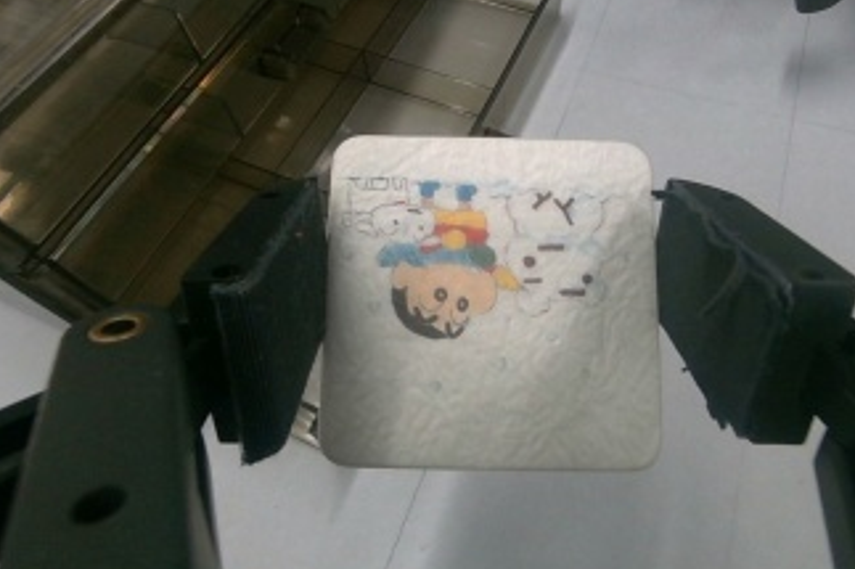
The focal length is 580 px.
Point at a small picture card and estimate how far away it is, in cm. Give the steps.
Pixel: (493, 337)
Edges: (491, 138), (491, 467)
Apparent size = 467 - 138 = 329 px
Actual size ≈ 4.9 cm
Distance from the camera = focal length * actual size / apparent size = 580 * 4.9 / 329 = 8.6 cm
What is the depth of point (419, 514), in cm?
17.7
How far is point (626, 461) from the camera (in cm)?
8.3
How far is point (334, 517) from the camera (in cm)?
17.7
